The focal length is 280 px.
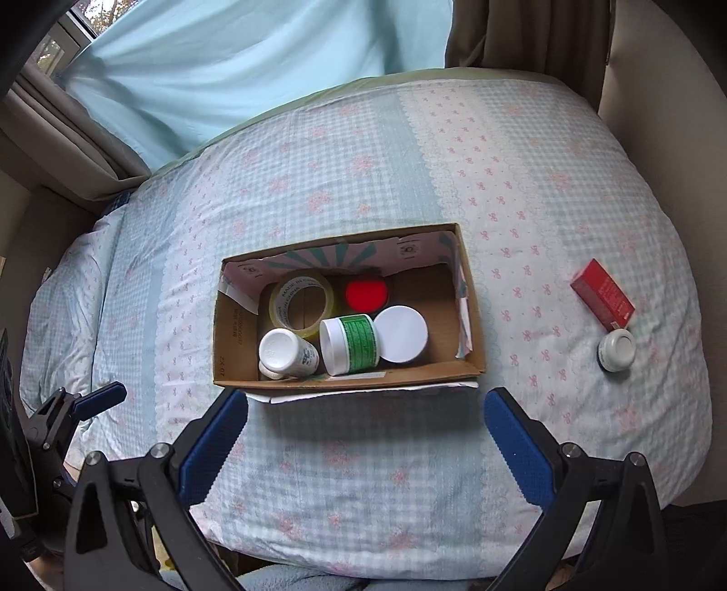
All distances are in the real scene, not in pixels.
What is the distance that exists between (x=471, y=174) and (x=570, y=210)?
0.179m

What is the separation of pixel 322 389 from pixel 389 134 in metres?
0.472

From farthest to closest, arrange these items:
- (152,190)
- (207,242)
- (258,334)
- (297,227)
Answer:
1. (152,190)
2. (207,242)
3. (297,227)
4. (258,334)

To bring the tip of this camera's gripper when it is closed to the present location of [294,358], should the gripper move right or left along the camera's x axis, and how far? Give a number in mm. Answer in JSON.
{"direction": "left", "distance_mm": 74}

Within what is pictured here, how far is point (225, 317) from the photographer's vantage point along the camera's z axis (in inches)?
13.66

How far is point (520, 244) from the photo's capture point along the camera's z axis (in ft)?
1.170

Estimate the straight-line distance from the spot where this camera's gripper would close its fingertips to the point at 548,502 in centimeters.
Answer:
9.4

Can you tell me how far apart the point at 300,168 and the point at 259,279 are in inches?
9.90

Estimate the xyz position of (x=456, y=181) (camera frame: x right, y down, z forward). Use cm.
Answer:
(15.1, -21.2, 40.4)

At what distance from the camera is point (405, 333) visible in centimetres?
32.6

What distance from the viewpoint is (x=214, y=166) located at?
22.92 inches

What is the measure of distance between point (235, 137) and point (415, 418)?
78.6 cm

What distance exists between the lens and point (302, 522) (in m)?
0.318

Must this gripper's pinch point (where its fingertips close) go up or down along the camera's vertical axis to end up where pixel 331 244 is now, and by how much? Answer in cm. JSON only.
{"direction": "up", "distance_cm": 11.6}

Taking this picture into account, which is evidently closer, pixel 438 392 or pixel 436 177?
pixel 438 392

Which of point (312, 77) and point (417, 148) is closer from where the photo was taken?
point (417, 148)

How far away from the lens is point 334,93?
0.549 m

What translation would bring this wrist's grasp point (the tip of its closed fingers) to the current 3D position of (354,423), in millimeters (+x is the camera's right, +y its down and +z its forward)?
(-14, 112, 221)

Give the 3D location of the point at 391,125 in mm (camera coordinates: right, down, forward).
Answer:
(56, -374, 470)

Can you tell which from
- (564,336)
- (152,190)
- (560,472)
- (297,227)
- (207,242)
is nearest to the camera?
(560,472)

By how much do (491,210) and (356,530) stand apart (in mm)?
511

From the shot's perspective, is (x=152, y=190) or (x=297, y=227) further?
(x=152, y=190)

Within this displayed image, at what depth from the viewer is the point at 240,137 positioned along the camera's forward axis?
58.6 centimetres

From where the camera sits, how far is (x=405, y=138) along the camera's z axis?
45.3cm

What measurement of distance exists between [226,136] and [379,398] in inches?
30.97

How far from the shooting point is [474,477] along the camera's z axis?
0.289m

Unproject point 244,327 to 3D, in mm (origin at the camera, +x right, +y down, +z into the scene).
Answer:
(-174, 23, 381)
